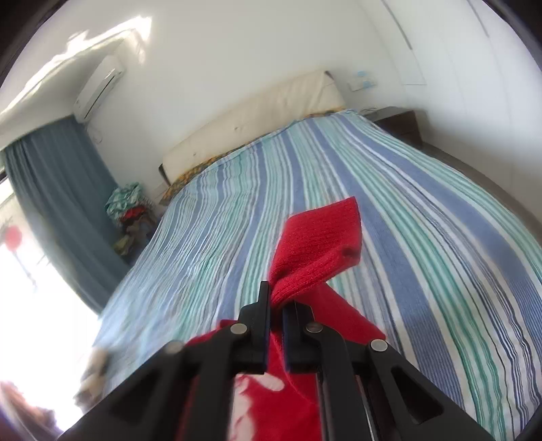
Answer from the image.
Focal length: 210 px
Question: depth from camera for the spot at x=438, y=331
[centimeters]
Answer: ~21 centimeters.

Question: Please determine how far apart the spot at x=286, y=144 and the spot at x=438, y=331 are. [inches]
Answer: ~49 inches.

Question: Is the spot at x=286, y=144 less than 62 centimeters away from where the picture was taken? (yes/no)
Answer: No.

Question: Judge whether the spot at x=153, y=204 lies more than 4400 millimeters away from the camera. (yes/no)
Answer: No.

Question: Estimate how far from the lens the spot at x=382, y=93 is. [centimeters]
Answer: ~136 centimeters.

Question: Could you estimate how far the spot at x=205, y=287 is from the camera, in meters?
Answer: ~0.59 meters.

